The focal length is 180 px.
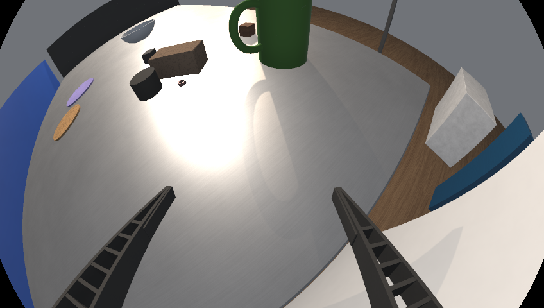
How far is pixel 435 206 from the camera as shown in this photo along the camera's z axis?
884 millimetres

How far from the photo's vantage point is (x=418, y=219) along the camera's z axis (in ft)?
1.272

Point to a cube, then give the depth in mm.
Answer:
[247,29], 258 mm

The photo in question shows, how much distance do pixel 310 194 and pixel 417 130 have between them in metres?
1.857

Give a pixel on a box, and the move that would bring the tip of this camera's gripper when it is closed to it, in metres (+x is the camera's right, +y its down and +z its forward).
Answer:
[179,59], offset (-0.106, -0.140, 0.101)

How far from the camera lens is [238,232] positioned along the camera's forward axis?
11.0 cm

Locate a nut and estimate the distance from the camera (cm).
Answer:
(181,83), 19.3 cm

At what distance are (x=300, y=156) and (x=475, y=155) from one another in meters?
2.609

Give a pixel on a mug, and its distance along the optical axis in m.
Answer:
(276, 31), 0.165 m

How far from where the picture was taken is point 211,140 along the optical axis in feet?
0.493

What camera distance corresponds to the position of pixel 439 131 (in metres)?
1.071

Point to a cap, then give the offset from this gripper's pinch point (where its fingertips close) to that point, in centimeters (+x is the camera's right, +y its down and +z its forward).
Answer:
(145,84), offset (-14.3, -10.6, 8.5)

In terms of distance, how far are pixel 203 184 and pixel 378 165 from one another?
14.1 cm

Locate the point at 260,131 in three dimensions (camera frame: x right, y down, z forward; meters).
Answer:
(-0.010, -0.019, 0.154)

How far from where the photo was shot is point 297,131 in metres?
0.153

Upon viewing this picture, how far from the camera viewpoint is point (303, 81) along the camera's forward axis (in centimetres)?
19.2

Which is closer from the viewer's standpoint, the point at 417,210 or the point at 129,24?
the point at 129,24

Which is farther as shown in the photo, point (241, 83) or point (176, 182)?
point (241, 83)

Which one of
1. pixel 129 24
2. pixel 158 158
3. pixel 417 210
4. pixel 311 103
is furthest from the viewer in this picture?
pixel 417 210

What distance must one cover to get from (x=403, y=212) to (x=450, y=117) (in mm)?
869

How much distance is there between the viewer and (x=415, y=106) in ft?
0.574

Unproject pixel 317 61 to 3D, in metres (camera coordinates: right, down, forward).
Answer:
(0.061, -0.124, 0.217)

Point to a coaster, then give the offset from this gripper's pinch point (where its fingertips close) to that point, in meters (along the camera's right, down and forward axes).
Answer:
(72, 119), offset (-0.369, -0.086, 0.099)
